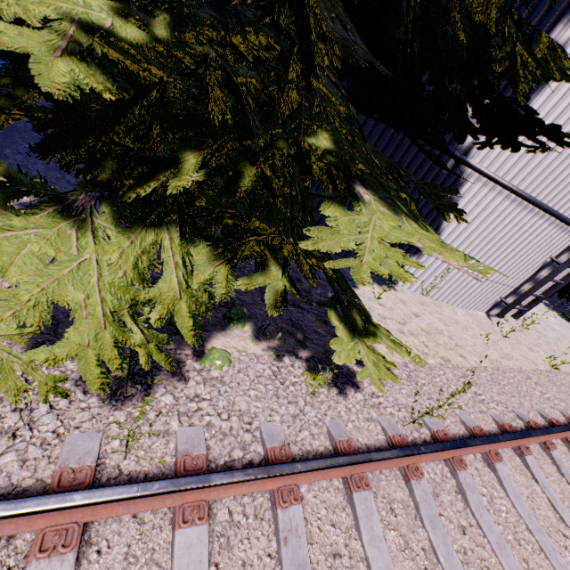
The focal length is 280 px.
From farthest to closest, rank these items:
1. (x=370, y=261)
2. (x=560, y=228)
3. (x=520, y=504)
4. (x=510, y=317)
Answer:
(x=510, y=317) > (x=560, y=228) > (x=520, y=504) > (x=370, y=261)

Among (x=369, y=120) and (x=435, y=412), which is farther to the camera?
(x=369, y=120)

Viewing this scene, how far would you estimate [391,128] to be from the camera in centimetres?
505

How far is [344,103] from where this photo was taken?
3594mm

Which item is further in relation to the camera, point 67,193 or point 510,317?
point 510,317

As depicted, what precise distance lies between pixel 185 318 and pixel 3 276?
1112 mm

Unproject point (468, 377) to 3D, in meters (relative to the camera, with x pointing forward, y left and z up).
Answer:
(5.12, -3.30, -1.66)

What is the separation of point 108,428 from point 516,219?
24.6 ft

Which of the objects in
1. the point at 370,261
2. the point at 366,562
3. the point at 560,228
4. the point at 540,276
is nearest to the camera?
the point at 370,261

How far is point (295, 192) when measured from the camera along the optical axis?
373cm

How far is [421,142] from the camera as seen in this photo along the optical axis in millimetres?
5074

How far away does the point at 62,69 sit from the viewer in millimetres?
1353

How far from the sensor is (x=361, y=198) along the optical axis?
2238 mm

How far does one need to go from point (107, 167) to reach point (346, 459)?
3255mm

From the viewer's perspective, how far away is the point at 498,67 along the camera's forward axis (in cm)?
231

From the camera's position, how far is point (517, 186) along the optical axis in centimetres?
535

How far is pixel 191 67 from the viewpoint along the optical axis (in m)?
2.11

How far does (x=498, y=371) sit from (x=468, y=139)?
4.52 meters

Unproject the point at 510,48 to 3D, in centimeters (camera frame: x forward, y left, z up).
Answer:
(223, -176, 185)

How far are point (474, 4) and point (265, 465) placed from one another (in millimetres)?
4061

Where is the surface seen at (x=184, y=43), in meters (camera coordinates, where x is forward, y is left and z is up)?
(2.20, 0.77, 1.87)

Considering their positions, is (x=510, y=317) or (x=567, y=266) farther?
(x=510, y=317)

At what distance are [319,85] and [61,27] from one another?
2.31m
